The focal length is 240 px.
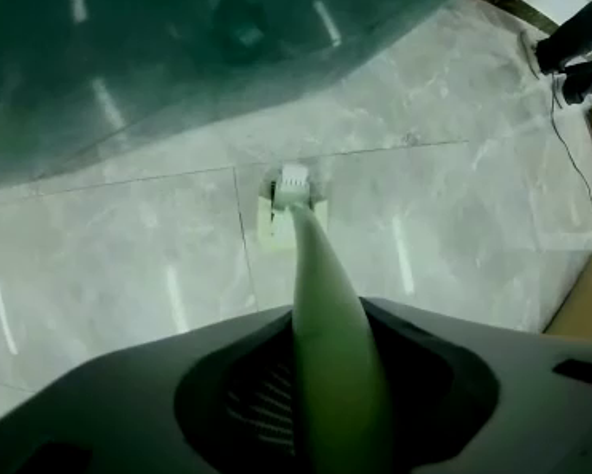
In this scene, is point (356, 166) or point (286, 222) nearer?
point (286, 222)

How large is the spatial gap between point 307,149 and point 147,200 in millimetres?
286

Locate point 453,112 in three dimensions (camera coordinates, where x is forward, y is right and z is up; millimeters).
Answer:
(468, 396, 301)

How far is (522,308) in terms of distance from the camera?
0.552m

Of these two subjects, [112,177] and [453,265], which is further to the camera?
[453,265]

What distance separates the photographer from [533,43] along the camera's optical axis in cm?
54.3

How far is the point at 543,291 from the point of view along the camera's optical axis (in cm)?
57.3

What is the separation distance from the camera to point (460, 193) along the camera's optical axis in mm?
479

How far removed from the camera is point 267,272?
1.358ft

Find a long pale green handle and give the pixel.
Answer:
(323, 308)

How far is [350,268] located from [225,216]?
23.7cm

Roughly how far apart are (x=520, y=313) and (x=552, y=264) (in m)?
0.249

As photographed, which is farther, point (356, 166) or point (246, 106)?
point (356, 166)

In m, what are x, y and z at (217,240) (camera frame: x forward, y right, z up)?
(0.397, -0.127, -0.007)

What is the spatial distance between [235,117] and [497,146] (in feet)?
2.242

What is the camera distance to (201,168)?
384mm

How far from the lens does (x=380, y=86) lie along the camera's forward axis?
1.419ft

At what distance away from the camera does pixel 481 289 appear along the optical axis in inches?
19.98
